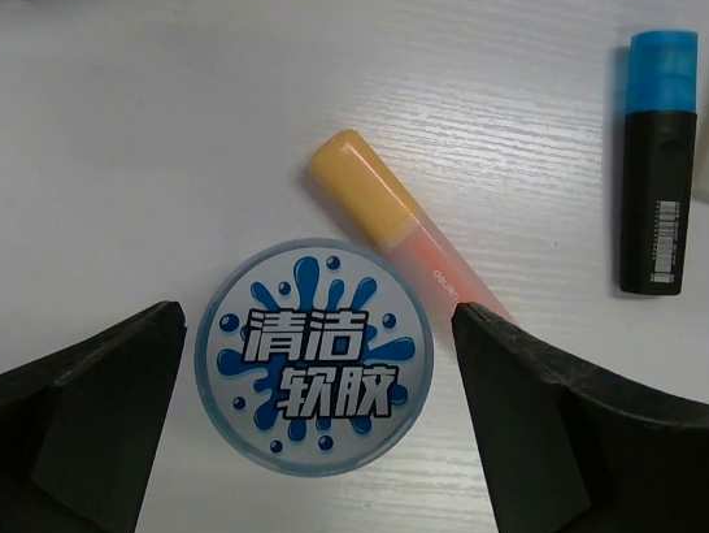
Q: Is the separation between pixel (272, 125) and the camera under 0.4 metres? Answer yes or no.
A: Yes
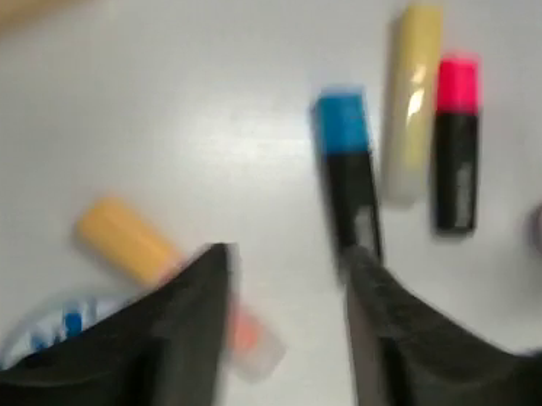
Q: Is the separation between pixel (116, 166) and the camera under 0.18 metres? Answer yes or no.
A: No
